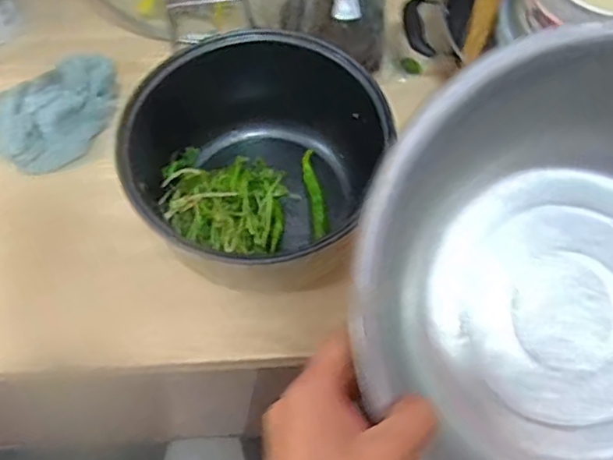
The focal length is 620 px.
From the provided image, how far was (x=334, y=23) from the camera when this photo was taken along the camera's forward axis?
637 mm

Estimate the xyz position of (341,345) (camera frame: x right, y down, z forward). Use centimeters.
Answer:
(1.6, 5.3, 28.7)

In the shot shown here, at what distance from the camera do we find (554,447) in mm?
379

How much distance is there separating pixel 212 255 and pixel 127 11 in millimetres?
367

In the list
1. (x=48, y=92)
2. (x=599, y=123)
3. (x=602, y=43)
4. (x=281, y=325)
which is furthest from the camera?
(x=48, y=92)

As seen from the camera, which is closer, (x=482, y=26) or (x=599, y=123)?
(x=599, y=123)

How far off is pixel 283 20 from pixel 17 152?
0.308 m

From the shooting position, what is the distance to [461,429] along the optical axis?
368 mm

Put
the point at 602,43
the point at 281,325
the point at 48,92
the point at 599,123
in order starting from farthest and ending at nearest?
the point at 48,92
the point at 281,325
the point at 599,123
the point at 602,43

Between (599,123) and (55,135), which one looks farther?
(55,135)

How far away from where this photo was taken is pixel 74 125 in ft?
2.119

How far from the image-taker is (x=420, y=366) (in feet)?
1.208

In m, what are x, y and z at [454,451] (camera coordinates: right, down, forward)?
(0.086, 0.128, 0.360)

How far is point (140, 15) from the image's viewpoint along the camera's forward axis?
70.8cm

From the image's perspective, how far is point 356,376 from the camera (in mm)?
284

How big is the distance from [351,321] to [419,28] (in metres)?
0.440

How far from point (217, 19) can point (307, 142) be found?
19.9 centimetres

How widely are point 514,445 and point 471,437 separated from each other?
30 millimetres

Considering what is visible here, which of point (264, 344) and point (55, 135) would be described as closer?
point (264, 344)

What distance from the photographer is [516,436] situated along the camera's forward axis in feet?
1.241

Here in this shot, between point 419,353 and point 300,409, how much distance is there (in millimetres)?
123

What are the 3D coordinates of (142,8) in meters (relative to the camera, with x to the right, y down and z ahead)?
(-0.186, -0.251, 0.705)

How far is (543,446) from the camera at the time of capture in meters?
0.378
